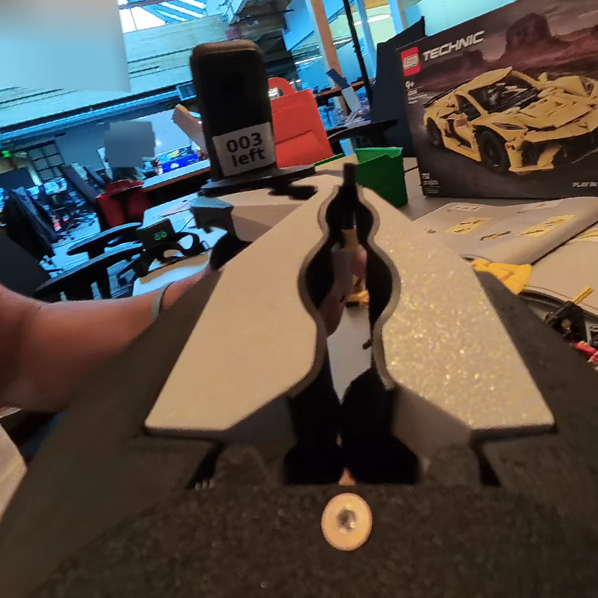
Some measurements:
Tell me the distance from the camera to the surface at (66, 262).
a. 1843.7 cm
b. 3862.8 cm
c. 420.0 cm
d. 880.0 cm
c
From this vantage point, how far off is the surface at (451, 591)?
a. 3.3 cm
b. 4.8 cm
b
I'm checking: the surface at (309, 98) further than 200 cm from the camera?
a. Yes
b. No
b
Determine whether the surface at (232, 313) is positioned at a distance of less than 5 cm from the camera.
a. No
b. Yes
a
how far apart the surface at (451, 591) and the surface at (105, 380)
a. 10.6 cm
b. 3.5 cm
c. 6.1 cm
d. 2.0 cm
c
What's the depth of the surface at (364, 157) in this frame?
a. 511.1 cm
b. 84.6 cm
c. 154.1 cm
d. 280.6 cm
b
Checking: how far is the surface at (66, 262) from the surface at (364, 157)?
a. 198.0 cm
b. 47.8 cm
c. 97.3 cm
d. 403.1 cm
d
